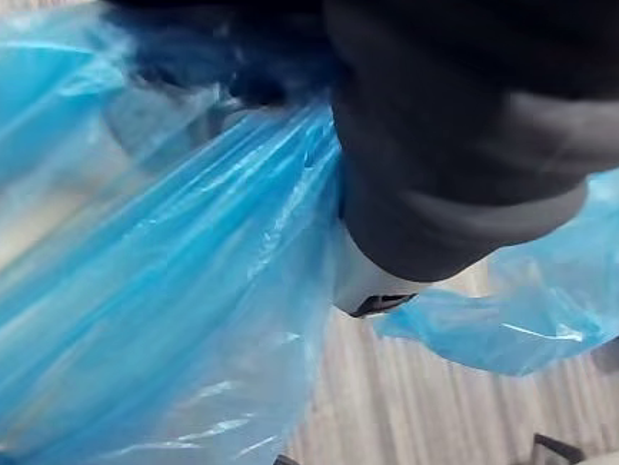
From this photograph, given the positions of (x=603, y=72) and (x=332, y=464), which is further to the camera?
(x=332, y=464)

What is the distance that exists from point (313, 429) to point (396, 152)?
0.726m

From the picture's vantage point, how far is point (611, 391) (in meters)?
1.126

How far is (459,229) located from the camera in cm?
6.5

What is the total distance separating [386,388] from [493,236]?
79.2cm

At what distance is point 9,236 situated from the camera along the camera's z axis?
0.097m

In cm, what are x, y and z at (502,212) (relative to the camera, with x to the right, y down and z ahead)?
(2.9, -0.3, 6.1)

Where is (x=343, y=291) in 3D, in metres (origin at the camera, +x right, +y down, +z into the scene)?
(0.010, 0.016, 0.117)

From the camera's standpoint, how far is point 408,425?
801 millimetres

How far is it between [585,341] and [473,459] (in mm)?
859

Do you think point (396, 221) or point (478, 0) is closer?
point (478, 0)

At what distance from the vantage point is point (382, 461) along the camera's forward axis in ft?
2.506

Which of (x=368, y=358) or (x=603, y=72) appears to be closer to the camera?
(x=603, y=72)

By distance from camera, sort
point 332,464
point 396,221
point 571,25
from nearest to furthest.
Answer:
1. point 571,25
2. point 396,221
3. point 332,464

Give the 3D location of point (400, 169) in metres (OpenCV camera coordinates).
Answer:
(0.014, -0.010, 0.065)

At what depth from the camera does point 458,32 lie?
4.5 cm

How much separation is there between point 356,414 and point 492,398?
1.159 ft

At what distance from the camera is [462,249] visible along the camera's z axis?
0.239 feet

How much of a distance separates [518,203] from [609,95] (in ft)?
0.061

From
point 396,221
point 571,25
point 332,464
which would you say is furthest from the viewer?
point 332,464

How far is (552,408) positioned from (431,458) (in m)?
0.395

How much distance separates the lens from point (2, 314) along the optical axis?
0.099m

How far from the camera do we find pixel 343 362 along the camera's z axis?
0.761 metres
